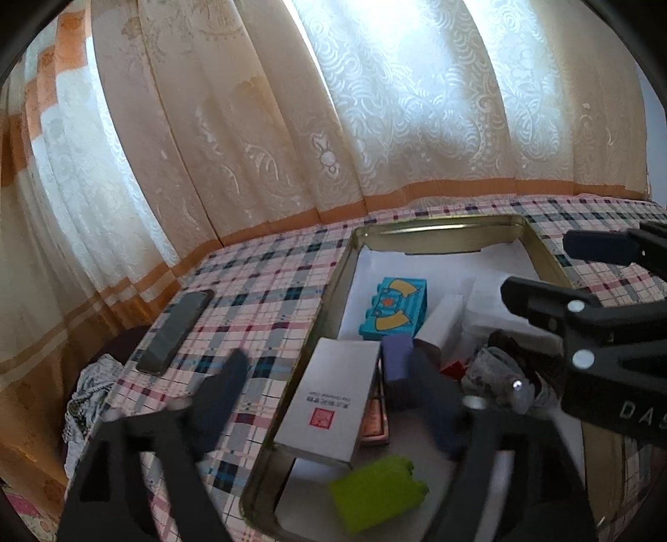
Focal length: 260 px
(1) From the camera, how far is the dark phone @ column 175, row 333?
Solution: 305 millimetres
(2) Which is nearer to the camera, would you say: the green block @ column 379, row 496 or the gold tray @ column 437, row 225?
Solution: the green block
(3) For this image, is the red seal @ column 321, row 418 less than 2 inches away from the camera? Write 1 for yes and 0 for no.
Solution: 0
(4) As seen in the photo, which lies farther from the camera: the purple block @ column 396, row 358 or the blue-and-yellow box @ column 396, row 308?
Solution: the blue-and-yellow box
